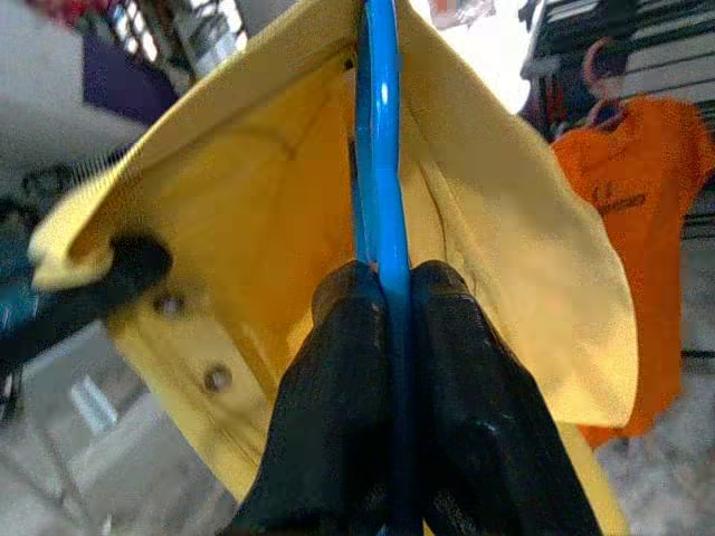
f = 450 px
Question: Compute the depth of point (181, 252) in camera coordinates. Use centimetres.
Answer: 17.2

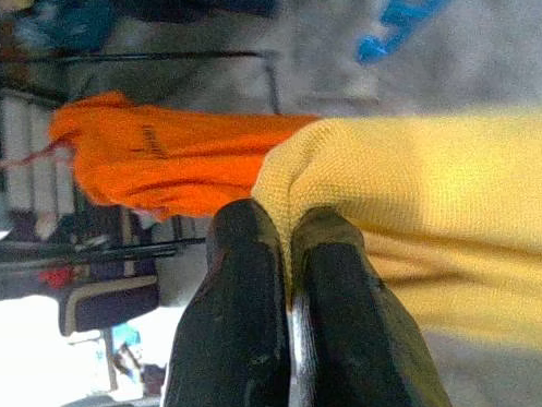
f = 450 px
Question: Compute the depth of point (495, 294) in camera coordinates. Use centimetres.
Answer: 10.3

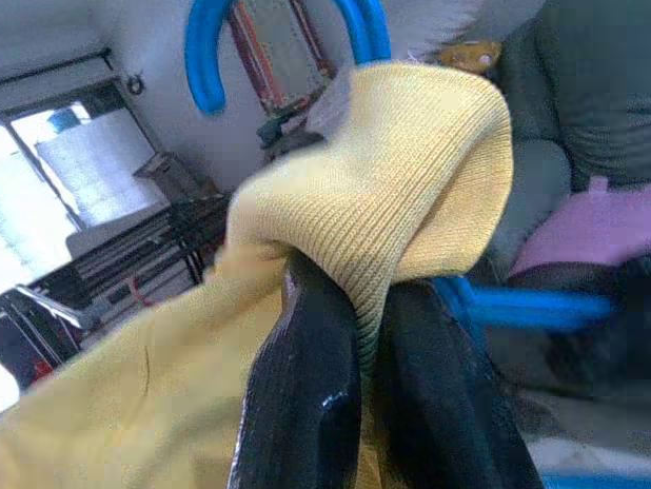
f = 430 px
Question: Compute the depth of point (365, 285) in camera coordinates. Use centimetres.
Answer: 6.8

